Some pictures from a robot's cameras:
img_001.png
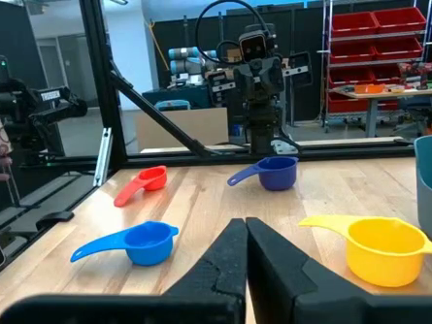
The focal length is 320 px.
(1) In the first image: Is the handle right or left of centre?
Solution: Left
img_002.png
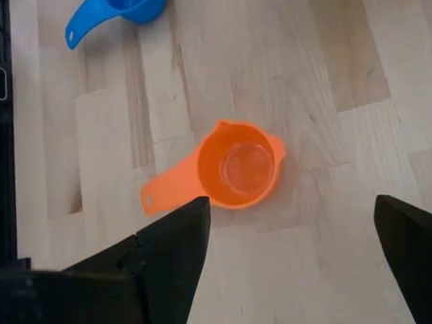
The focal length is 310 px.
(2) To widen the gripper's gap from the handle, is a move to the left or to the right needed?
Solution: Right
